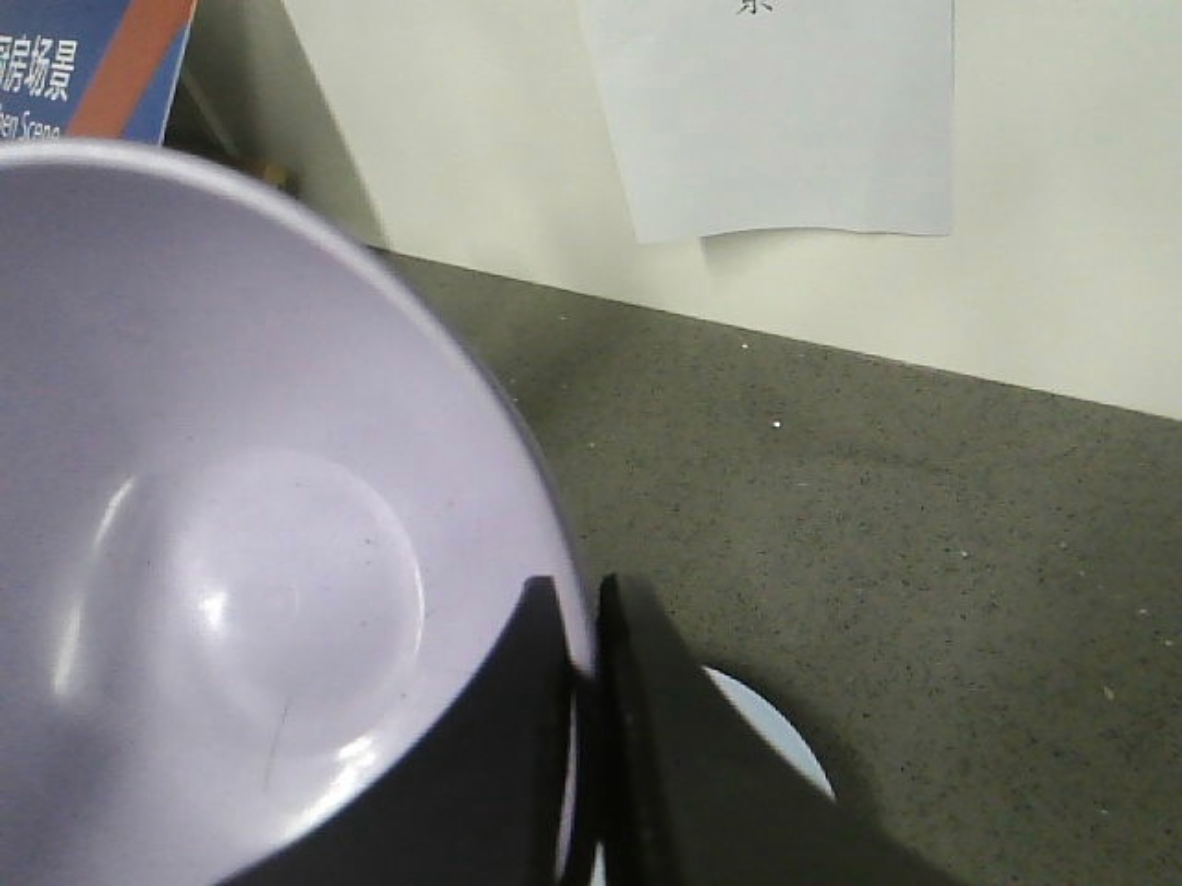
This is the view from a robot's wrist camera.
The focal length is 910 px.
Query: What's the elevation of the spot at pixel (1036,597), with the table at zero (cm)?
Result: Its height is 0.0 cm.
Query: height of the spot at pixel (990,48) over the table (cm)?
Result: It's 22.4 cm up.
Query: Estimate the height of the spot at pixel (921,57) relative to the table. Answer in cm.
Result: It's 22.2 cm up.
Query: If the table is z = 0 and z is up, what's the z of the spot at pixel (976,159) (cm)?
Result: It's 16.2 cm up.
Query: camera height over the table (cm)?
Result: It's 45.2 cm up.
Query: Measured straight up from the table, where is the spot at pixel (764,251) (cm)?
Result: It's 7.6 cm up.
